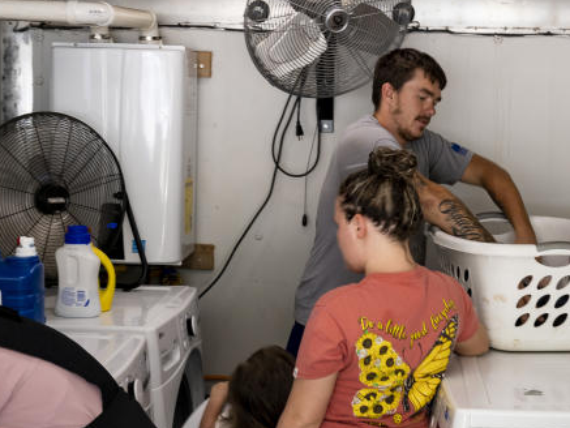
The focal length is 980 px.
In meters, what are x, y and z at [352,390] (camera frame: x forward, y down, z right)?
(2.22, 0.40, 0.15)

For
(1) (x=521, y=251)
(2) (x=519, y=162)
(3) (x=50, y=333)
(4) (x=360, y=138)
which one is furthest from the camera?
(2) (x=519, y=162)

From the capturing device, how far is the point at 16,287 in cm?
268

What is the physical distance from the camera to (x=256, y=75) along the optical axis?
402 cm

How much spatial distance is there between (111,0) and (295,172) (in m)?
1.03

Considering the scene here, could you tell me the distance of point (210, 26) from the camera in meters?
4.01

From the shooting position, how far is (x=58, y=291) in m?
3.17

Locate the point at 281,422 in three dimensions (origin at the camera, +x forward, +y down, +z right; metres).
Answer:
(2.25, 0.48, -0.01)

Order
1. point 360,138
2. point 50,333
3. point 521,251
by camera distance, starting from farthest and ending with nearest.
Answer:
point 360,138 > point 521,251 > point 50,333

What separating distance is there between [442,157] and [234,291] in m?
1.13

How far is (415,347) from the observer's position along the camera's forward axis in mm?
2208

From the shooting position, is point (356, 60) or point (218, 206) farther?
point (218, 206)

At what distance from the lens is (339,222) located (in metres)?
2.31

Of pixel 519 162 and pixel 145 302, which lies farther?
pixel 519 162

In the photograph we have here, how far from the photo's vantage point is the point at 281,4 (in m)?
3.35

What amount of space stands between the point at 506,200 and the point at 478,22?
891 millimetres

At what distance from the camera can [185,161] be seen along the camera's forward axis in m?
3.76

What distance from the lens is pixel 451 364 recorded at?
251 cm

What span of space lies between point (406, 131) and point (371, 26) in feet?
1.29

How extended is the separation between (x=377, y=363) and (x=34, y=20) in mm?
2025

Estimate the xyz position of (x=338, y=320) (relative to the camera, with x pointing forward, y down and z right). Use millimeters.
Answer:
(2137, 232, 117)

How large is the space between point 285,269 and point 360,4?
126 centimetres

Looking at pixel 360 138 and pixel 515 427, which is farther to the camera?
pixel 360 138
